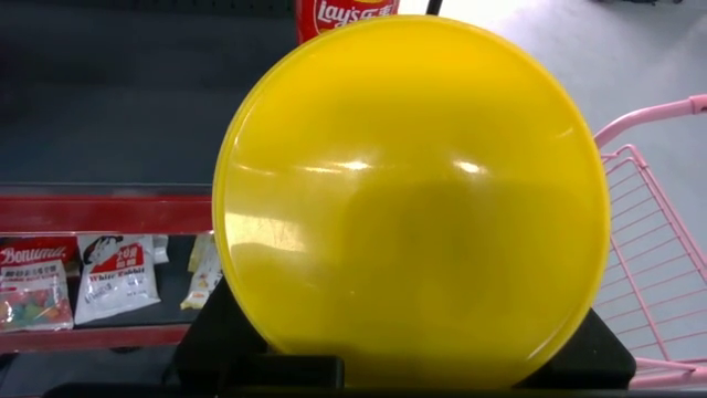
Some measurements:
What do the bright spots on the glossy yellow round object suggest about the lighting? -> Overhead lights reflecting off it
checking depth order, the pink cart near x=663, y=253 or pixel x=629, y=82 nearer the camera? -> The pink cart near x=663, y=253.
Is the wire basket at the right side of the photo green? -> No, the wire basket is pink.
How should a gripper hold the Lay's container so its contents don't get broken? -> Gently, without squeezing hard
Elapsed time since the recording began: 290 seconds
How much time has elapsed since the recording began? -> 290 seconds
